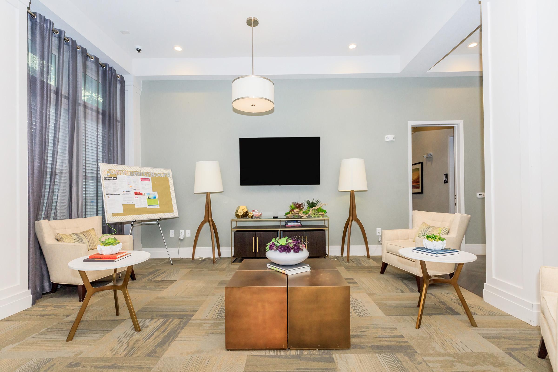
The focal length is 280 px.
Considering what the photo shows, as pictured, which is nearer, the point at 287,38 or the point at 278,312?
the point at 278,312

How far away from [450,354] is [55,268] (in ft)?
11.5

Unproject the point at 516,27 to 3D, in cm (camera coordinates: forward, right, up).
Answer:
(231, 195, 130)

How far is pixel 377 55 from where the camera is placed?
4.45 m

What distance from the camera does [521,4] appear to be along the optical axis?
2.25 m

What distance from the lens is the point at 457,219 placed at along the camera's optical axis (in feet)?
9.98

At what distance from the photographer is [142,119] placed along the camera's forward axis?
4738mm

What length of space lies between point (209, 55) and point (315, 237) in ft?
10.7

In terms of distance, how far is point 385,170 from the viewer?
15.4 feet

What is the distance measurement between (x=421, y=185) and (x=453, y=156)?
162cm

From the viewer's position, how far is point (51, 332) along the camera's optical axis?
213 cm

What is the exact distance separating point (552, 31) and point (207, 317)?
3.57 m

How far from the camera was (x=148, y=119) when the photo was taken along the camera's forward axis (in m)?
4.73

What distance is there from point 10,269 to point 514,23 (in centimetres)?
477

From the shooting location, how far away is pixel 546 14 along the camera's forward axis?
7.16ft

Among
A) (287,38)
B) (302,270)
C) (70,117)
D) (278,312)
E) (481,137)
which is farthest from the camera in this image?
(481,137)

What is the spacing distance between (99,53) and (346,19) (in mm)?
3266

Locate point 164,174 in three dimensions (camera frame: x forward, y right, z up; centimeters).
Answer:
(439, -178, 18)

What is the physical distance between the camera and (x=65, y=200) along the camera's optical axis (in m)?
3.23

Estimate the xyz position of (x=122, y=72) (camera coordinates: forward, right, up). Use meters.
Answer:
(4.41, -2.45, 1.77)

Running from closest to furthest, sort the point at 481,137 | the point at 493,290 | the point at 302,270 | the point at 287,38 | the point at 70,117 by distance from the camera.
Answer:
the point at 302,270 → the point at 493,290 → the point at 70,117 → the point at 287,38 → the point at 481,137

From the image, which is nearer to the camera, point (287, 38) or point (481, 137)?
point (287, 38)

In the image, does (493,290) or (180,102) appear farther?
(180,102)
